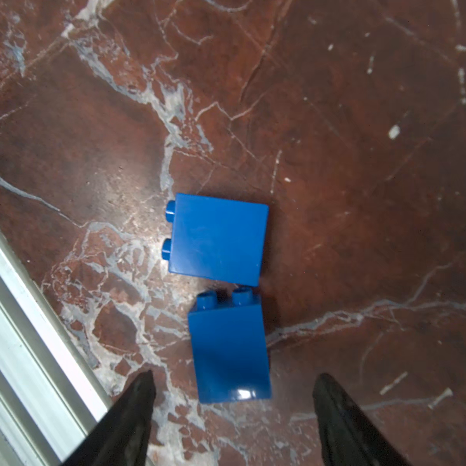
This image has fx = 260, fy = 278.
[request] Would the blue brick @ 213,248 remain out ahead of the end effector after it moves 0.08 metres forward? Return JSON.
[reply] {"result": false}
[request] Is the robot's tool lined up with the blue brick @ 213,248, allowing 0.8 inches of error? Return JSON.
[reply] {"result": false}
